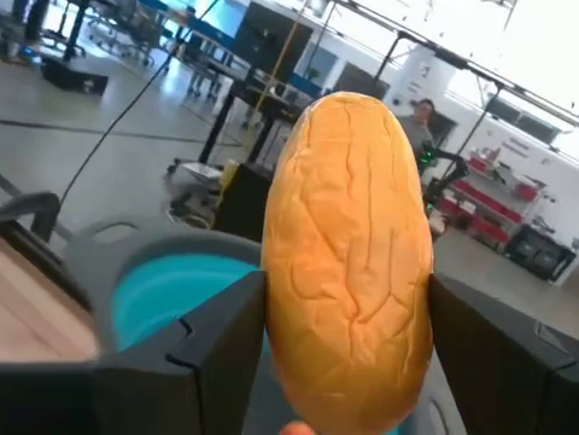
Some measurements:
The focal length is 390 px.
Input: Checking: how far is point (x=115, y=21) from my camera right now in feet?
Output: Around 15.2 ft.
Input: Depth to point (x=528, y=285), please. (in feet)
Output: Around 14.4 ft.
Input: Estimate depth: point (x=451, y=24). (in feet)
Output: Around 12.9 ft.
Input: Under 30 ft from the camera, point (x=431, y=62)?
Output: Yes.
Input: distance camera point (x=230, y=218)
(in feet)
Output: Around 8.3 ft.
Input: Range to point (x=333, y=40) in feet?
Output: Around 13.9 ft.
Input: Say how far point (x=528, y=285) is from point (x=451, y=24). (in feet)
Output: Around 10.0 ft.
Input: depth of point (x=261, y=53)
(in feet)
Output: Around 9.1 ft.
